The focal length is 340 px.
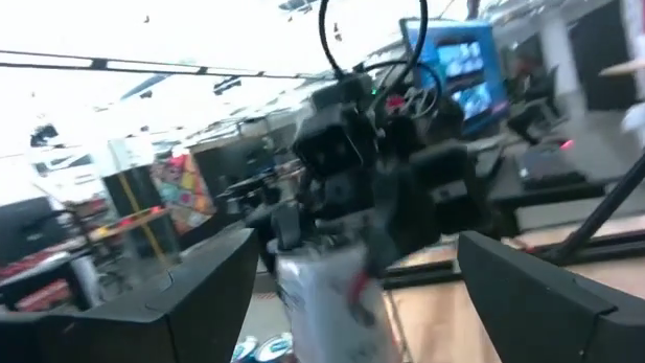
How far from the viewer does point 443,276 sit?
76.8 cm

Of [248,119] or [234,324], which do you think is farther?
[248,119]

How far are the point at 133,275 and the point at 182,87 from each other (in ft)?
9.42

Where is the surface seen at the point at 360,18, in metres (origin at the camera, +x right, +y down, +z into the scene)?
(0.520, -2.242, 4.652)

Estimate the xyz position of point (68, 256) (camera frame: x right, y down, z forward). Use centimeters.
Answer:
(-211.0, 62.6, 281.4)

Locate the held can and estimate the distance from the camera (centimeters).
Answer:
(325,297), 17.3 centimeters

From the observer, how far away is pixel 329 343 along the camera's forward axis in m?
0.17

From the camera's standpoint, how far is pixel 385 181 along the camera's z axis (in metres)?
0.22

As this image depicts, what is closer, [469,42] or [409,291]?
[409,291]

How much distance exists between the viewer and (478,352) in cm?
53.5

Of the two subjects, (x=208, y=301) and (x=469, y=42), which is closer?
(x=208, y=301)

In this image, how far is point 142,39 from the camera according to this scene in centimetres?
337.0

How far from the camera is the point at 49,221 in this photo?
2797 millimetres

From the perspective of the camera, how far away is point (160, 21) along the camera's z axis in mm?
3454

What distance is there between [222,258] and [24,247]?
3388 millimetres

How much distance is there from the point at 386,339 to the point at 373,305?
0.02m

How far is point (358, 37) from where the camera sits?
4745 millimetres
